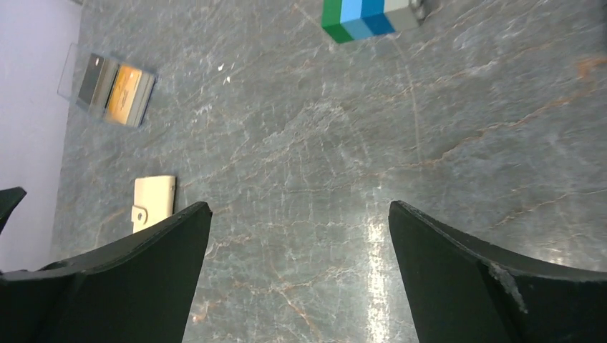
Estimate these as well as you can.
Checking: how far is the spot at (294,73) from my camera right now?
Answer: about 0.320 m
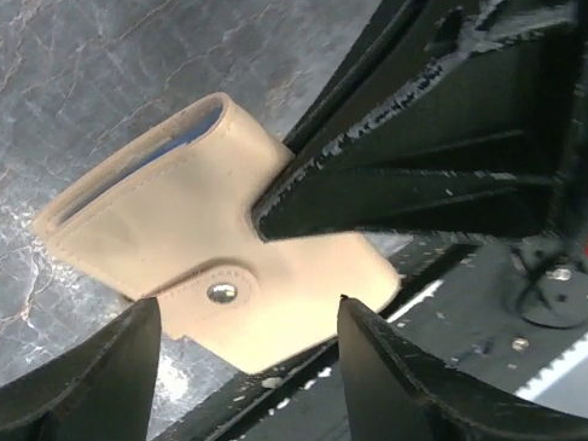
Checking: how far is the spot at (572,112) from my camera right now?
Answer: about 0.107 m
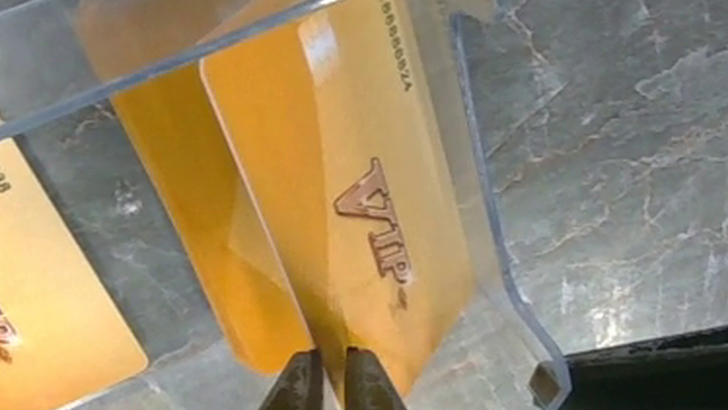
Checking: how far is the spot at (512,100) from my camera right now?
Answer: about 0.203 m
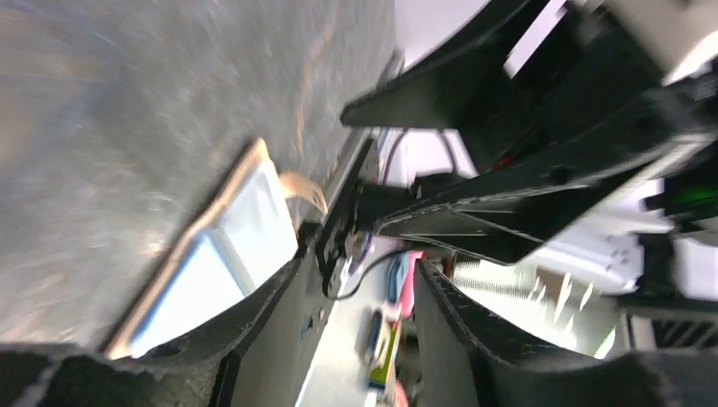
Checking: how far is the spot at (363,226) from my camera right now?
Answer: about 0.470 m
